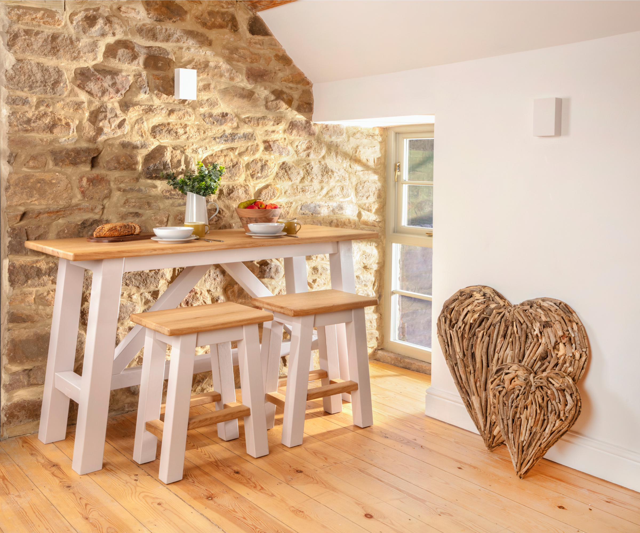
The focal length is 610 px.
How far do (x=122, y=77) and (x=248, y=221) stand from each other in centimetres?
88

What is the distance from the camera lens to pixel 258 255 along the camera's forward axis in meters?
2.79

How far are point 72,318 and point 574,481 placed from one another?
7.01 feet

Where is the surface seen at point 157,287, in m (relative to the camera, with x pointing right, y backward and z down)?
(-0.81, -3.06, 0.11)

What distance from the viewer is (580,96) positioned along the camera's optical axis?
91.6 inches

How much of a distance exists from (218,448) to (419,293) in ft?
5.54

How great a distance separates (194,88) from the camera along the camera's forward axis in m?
3.03

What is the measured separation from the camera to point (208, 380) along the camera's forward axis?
3277mm

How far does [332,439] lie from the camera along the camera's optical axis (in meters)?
2.72

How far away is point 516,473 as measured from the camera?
2363mm

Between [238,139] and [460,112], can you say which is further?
[238,139]

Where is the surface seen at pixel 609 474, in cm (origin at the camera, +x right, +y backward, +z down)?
(110, -233, 79)

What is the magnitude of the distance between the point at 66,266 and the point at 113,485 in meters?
0.91

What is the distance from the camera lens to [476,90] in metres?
2.69

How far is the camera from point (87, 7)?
2719 mm

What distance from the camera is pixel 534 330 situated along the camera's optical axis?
95.3 inches

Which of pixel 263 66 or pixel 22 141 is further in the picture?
pixel 263 66

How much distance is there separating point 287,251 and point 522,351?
45.0 inches

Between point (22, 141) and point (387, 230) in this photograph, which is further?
point (387, 230)

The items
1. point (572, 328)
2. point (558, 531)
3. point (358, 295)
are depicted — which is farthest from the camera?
point (358, 295)

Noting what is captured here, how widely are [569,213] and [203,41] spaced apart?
6.43 ft

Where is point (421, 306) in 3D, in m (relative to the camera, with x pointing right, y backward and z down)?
(0.63, -3.79, 0.25)

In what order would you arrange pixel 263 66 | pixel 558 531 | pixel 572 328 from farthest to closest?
pixel 263 66
pixel 572 328
pixel 558 531
